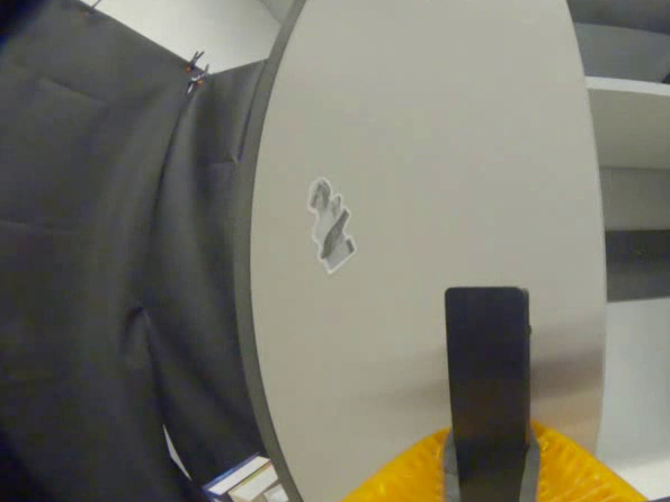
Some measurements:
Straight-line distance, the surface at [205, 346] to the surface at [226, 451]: 2.2 inches.
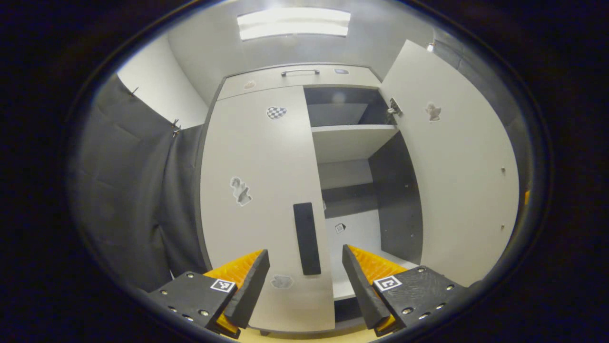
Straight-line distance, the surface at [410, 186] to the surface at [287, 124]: 14.7 inches.
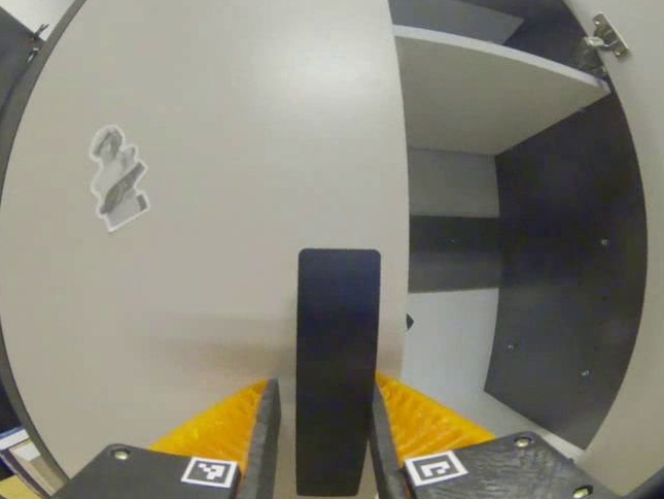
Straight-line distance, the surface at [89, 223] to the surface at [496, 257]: 21.8 inches.
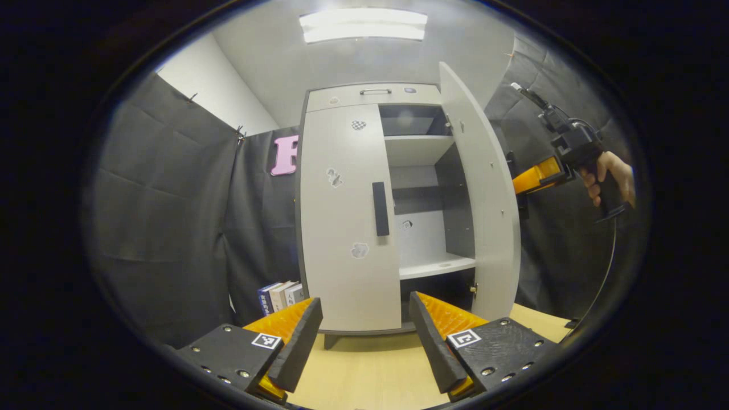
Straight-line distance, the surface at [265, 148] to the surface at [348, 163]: 39.6 inches.
